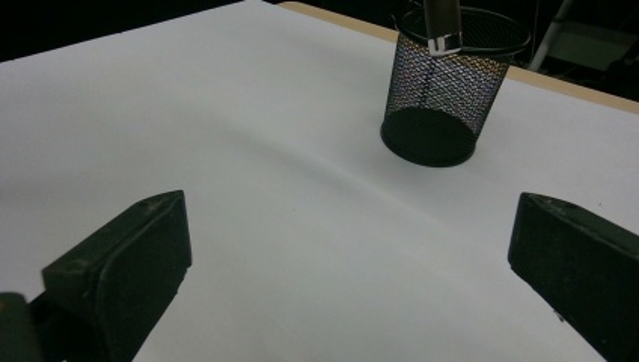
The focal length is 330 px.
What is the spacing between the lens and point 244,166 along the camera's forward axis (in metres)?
0.262

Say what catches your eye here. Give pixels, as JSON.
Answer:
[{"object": "mesh cup", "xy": [445, 94]}]

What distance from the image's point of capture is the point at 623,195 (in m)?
0.247

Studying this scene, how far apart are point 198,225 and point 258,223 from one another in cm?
4.0

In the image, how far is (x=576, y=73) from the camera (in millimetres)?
1385

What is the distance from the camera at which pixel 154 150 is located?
0.901 feet

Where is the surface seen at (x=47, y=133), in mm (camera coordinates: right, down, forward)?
(-241, -42, 288)

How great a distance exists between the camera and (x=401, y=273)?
7.70 inches

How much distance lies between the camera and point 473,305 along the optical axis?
182 millimetres

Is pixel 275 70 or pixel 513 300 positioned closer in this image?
pixel 513 300

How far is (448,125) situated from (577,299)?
0.622 ft

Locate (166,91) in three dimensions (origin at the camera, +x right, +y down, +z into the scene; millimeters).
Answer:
(-161, -95, 346)

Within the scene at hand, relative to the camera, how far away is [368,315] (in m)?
0.177

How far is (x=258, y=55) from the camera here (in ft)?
1.362

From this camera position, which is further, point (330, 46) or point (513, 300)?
point (330, 46)

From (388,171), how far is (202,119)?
178 millimetres

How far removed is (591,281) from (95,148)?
32.5 cm
